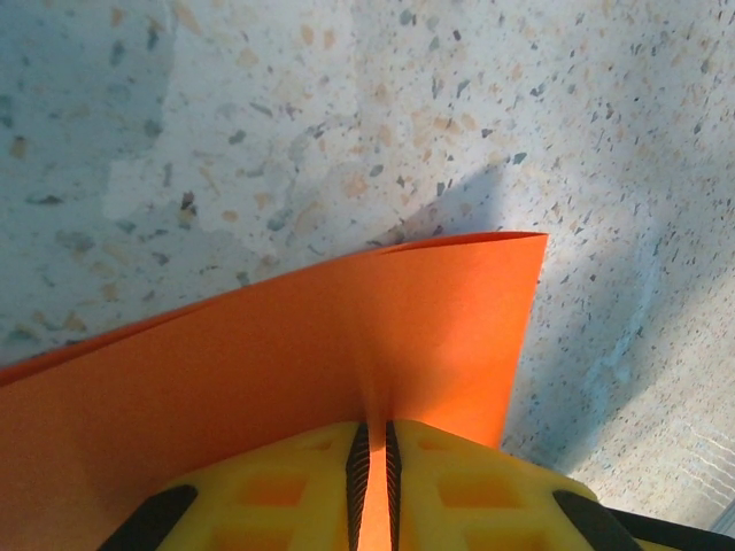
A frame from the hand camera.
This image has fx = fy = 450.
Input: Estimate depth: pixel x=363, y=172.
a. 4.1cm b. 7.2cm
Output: b
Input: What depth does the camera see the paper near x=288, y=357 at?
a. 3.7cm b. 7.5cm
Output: b
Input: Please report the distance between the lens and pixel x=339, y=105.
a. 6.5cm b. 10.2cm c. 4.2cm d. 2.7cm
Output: a
